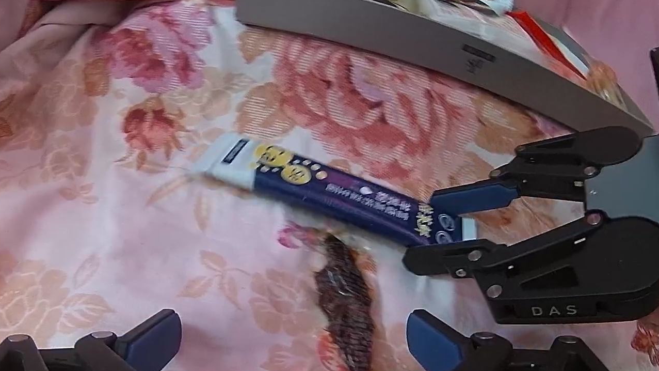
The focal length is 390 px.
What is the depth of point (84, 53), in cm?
24.4
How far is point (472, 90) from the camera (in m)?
0.239
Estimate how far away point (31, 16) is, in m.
0.216
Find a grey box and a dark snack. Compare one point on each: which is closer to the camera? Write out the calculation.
Grey box: pixel (393, 25), depth ≈ 21.5 cm
Dark snack: pixel (343, 295), depth ≈ 18.5 cm
Depths: 18.5 < 21.5
Closer to the camera: dark snack
